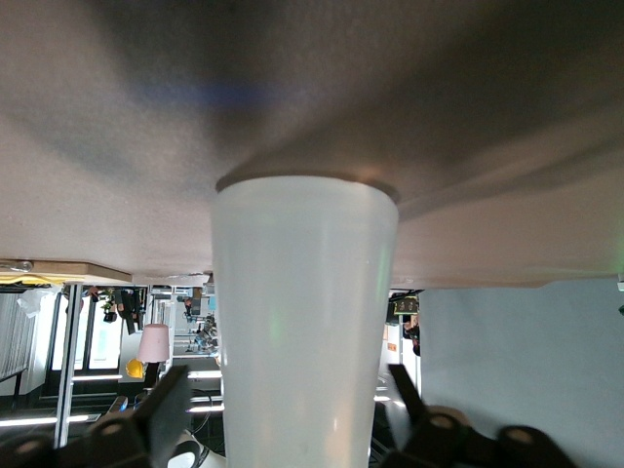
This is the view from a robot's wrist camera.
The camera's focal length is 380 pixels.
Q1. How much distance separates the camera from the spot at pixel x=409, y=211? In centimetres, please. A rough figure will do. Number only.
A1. 16

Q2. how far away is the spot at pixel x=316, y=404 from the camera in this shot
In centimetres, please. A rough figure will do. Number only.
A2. 12

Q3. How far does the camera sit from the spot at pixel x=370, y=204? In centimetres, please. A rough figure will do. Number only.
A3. 12

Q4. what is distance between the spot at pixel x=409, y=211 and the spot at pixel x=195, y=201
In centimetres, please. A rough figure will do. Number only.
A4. 9

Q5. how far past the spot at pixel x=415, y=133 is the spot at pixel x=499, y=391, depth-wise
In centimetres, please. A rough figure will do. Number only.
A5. 152

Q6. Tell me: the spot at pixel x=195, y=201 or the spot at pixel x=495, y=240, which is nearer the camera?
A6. spot at pixel x=195, y=201

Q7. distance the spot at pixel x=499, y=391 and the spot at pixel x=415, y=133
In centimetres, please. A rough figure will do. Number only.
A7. 184

